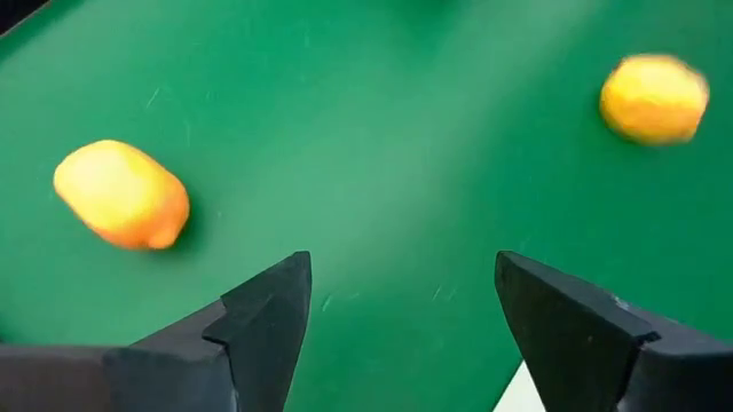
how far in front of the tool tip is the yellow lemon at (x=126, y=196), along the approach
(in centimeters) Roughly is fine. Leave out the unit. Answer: 9
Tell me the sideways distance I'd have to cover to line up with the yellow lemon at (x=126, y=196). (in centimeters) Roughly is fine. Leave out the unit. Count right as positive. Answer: -14
